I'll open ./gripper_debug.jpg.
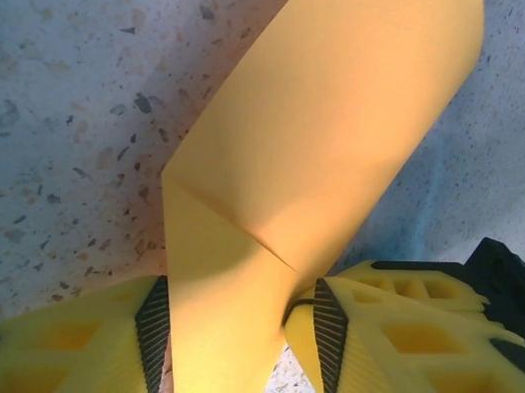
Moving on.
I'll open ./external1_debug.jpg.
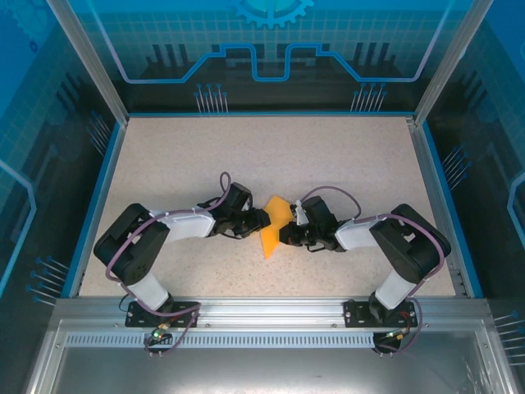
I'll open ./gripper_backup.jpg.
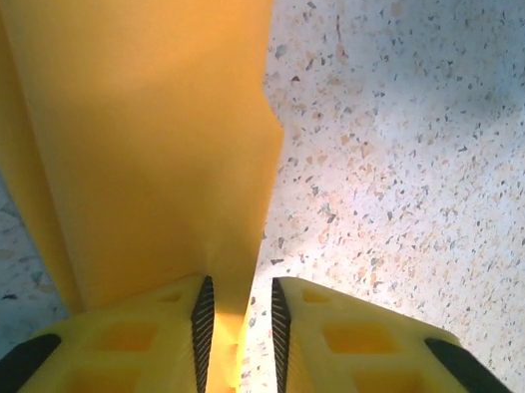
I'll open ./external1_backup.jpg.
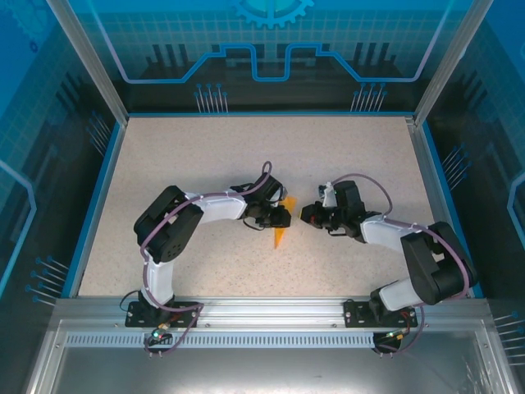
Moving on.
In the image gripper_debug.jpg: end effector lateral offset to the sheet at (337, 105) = right by 1.2 inches
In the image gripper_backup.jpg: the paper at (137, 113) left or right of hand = left
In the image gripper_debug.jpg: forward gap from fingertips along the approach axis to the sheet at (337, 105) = 1.9 inches
